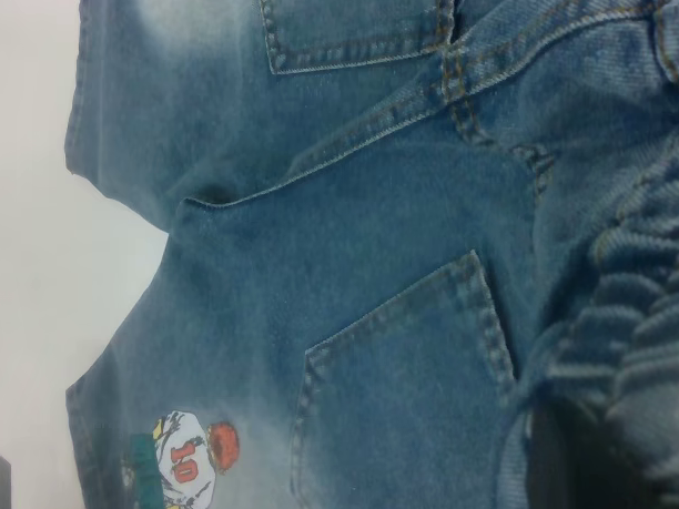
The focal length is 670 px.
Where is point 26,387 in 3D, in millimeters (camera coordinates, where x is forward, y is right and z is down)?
(624, -289, 123)

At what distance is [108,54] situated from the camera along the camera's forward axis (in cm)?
43.2

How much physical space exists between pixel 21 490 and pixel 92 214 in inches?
12.25

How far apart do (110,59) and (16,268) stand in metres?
0.305

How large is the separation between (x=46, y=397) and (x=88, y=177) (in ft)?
0.692

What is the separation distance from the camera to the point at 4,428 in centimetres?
67.6

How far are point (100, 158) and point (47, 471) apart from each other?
0.299 m

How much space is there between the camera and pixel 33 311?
23.84 inches

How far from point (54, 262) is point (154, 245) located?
186 mm

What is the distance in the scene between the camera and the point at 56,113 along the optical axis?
22.04 inches

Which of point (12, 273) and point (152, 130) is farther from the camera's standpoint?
point (12, 273)

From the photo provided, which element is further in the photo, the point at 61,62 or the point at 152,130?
the point at 61,62

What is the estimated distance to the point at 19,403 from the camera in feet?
2.098

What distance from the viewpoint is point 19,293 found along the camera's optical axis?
25.07 inches

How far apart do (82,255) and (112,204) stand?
68 millimetres

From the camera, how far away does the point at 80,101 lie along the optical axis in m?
0.502

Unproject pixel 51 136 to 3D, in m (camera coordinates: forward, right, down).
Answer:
(0.567, -0.240, -0.098)

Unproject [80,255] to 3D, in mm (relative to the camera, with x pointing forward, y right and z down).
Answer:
(521, -199, 1)

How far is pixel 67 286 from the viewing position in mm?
542

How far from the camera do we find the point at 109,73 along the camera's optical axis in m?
0.430
